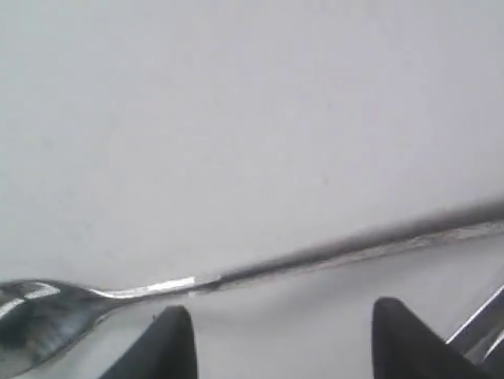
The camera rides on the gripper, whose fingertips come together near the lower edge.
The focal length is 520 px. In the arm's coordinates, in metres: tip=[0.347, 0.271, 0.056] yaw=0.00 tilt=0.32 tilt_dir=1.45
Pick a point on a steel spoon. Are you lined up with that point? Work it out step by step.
Steel spoon: pixel (255, 268)
Going straight down, the gripper lands at: (265, 323)
Offset right in the picture ≈ -0.004 m
Offset up in the picture ≈ 0.018 m
Picture right, in the arm's axes = (cos(yaw), sin(yaw)) = (cos(0.00), sin(0.00)) = (1.000, 0.000)
Picture up, in the arm's axes = (-sin(yaw), cos(yaw)) = (0.000, 1.000)
Move = offset right × picture right + offset up × picture up = -0.004 × (1.000, 0.000) + 0.018 × (0.000, 1.000) = (-0.004, 0.018) m
Goal = tip + move = (0.347, 0.271) + (-0.004, 0.018) = (0.343, 0.289) m
Distance to move = √((-0.004)² + 0.018²) = 0.018 m
Lined up (within 0.02 m)? 0.018 < 0.02, so yes
